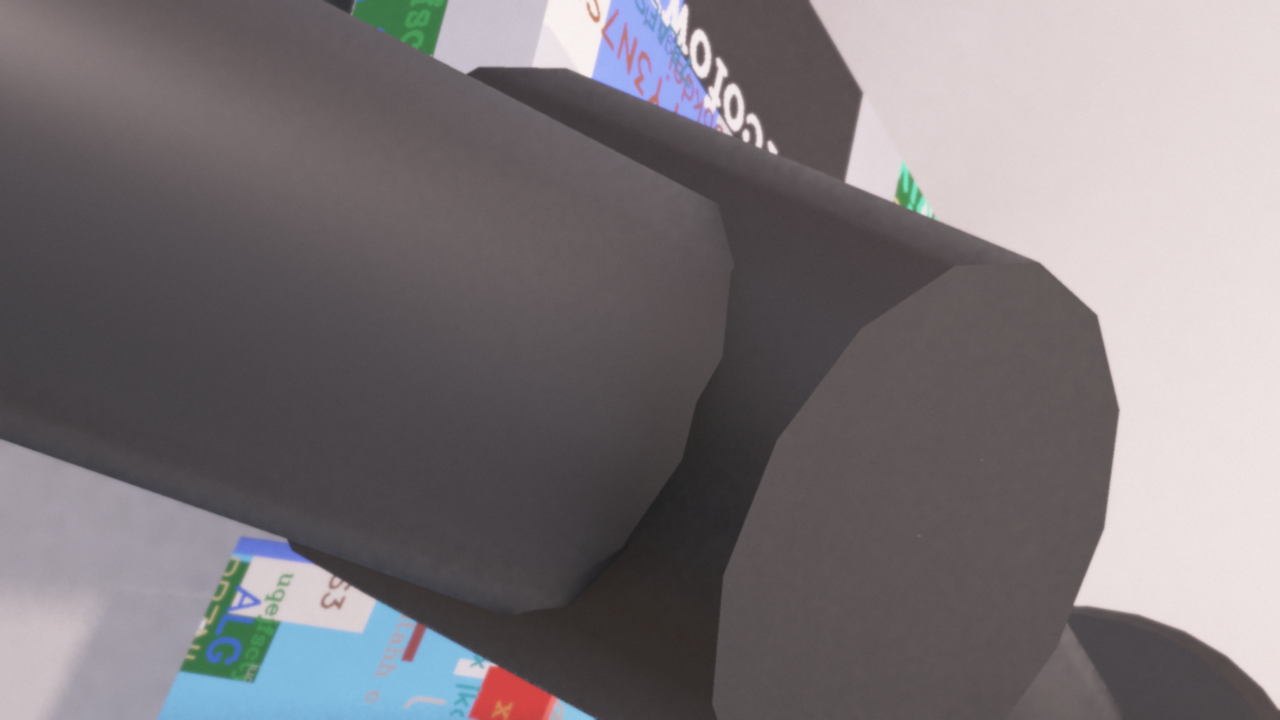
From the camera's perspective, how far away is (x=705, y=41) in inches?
29.75

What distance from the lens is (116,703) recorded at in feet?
2.932

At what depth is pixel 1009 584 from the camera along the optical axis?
62.3cm

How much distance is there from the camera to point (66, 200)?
0.478m

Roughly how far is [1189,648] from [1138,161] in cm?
14.6

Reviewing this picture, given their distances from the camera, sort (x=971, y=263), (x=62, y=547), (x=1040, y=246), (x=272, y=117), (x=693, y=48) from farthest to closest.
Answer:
(x=62, y=547) → (x=1040, y=246) → (x=693, y=48) → (x=971, y=263) → (x=272, y=117)

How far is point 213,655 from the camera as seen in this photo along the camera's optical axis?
85.0 cm

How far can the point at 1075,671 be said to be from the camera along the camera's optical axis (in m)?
0.686

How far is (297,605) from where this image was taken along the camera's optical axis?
84.9 centimetres

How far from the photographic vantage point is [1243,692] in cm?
74.4

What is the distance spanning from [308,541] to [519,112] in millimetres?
65

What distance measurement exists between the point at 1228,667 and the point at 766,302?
0.199m

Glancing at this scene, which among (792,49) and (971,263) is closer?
(971,263)

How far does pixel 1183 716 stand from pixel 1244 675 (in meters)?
0.014

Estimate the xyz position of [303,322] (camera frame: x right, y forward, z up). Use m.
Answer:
(-0.041, 0.515, 0.005)

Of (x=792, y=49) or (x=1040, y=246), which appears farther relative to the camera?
(x=1040, y=246)

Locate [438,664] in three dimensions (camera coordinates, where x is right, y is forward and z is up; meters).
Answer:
(-0.040, 0.826, -0.060)

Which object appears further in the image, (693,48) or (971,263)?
(693,48)

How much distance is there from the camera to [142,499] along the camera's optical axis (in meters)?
0.924

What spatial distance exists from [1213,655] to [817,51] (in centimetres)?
14.0

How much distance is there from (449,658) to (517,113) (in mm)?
280

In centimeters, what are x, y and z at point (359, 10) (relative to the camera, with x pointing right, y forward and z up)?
(-4.8, 71.8, 6.0)

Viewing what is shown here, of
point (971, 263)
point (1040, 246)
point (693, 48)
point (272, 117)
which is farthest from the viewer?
point (1040, 246)
